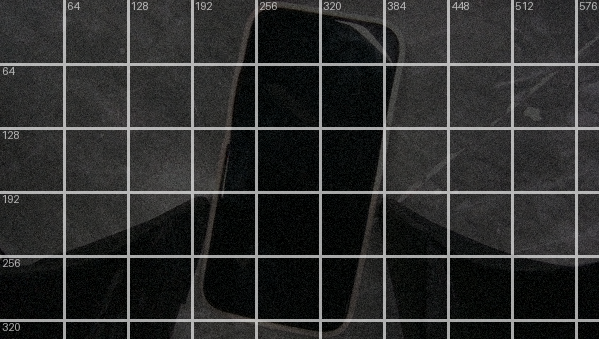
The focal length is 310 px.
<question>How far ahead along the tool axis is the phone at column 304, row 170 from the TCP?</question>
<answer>Roughly 0.013 meters</answer>
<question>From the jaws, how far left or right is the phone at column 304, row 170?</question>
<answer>0.006 meters to the right</answer>
